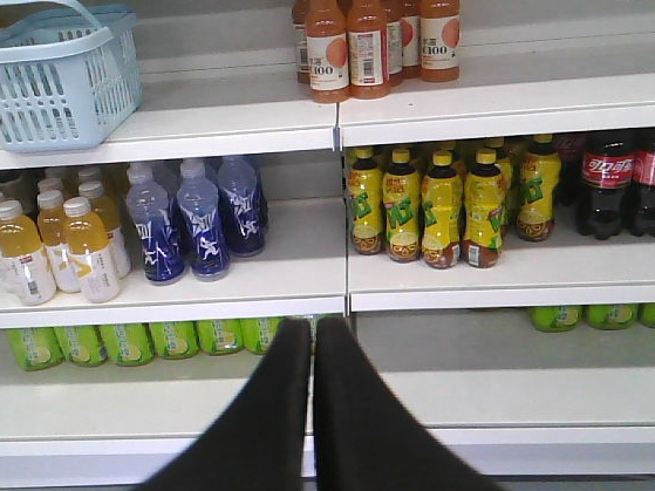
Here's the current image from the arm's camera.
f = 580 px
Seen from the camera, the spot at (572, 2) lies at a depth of 105.3cm.
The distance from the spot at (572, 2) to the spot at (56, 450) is 125.9cm.
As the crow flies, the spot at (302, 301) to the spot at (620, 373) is 62.9cm.
